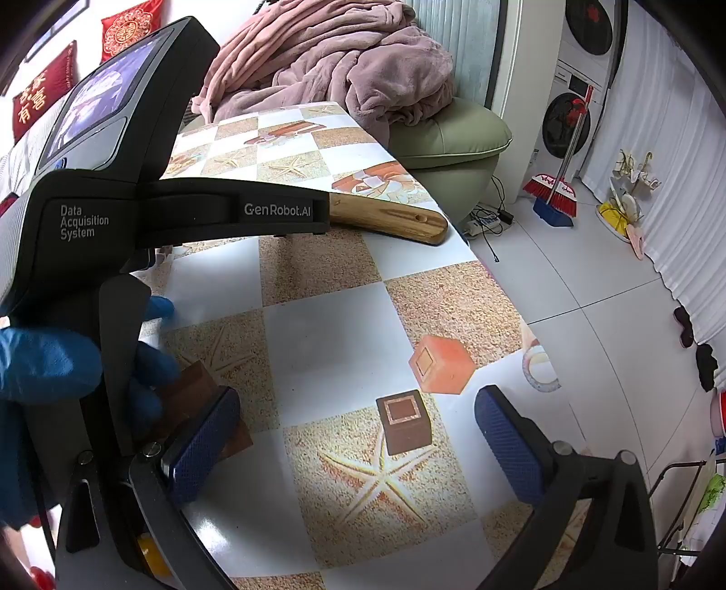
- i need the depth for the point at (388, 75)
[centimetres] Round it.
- Roughly 42 centimetres.
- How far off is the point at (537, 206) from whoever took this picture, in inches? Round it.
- I'd estimate 47 inches.
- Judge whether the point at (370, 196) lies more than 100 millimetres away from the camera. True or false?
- true
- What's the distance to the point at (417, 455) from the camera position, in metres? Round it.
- Roughly 0.10 metres from the viewpoint.
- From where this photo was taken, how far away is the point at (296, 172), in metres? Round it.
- Estimated at 0.23 metres.
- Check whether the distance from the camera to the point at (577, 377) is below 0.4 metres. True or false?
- false
